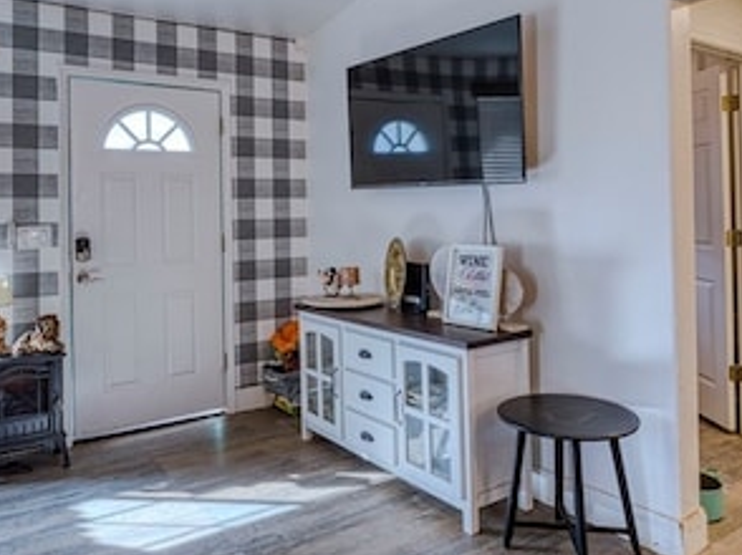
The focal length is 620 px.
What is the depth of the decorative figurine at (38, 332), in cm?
308.4
